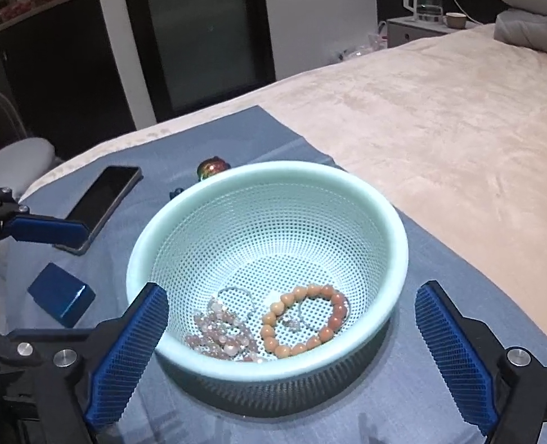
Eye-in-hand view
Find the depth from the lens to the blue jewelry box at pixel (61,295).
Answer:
approximately 31.6 cm
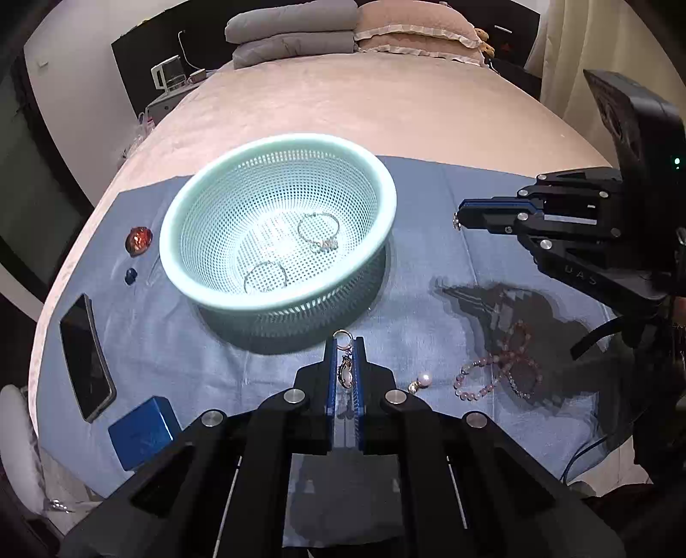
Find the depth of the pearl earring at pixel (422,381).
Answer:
approximately 19.3 cm
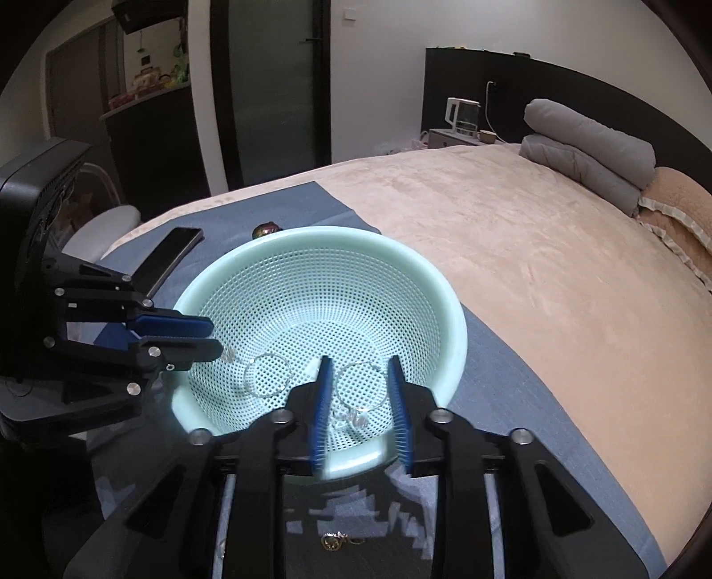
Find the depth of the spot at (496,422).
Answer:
approximately 18.3 cm
